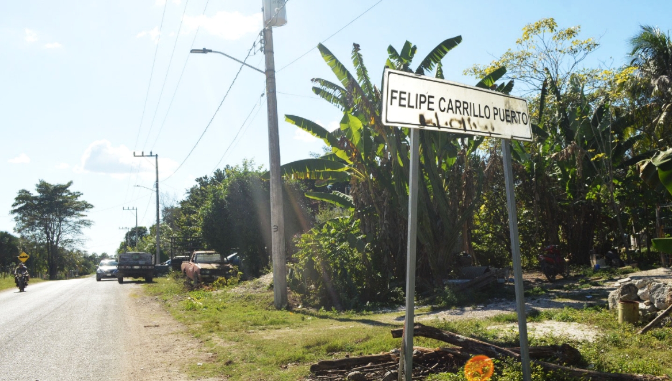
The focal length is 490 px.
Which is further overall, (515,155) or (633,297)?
(515,155)

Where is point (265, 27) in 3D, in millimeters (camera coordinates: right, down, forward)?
(-2097, -4856, 14724)

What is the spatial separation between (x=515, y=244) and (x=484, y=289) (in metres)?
9.01

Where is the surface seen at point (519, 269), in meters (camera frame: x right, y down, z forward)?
(1.54, 0.67, 4.16)

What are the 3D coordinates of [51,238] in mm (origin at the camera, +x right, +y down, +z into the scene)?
(-34969, 5904, 60866)

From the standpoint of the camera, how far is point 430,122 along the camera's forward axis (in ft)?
13.0

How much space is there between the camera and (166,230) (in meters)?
57.0

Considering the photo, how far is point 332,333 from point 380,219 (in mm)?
5929

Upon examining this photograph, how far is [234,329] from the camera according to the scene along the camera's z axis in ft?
34.3

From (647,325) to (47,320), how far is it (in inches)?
506

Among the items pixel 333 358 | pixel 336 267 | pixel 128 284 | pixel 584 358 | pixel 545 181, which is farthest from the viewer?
pixel 128 284

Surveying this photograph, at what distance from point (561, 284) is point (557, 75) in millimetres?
9469

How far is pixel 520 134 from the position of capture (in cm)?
445

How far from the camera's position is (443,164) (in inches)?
580

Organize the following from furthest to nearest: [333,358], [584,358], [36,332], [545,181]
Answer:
[545,181]
[36,332]
[333,358]
[584,358]

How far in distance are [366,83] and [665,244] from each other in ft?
29.6

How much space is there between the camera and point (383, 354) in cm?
617

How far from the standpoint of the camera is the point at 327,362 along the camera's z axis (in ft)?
20.4

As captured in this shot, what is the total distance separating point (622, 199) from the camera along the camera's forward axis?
55.5 feet

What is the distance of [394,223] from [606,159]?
25.8ft

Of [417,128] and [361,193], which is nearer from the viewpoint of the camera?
[417,128]

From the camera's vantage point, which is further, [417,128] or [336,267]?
[336,267]

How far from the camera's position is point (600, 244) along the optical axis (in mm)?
17883
